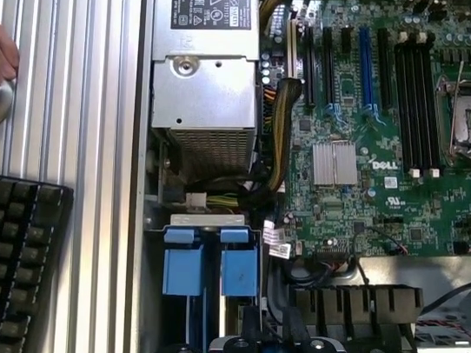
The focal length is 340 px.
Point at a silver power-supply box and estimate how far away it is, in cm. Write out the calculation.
Position in the image: (206, 23)
Edge pixels: (153, 75), (255, 77)
Size in pixels = √((255 − 153)² + (77 − 75)²) = 102 px
True size ≈ 6.2 cm
Depth = focal length × true size ÷ size in pixels = 340 × 6.2 ÷ 102 = 20.7 cm
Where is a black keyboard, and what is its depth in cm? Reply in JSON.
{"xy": [16, 216], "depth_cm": 32.2}
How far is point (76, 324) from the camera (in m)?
0.34
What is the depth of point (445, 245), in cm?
34.1
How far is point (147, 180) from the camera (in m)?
0.20
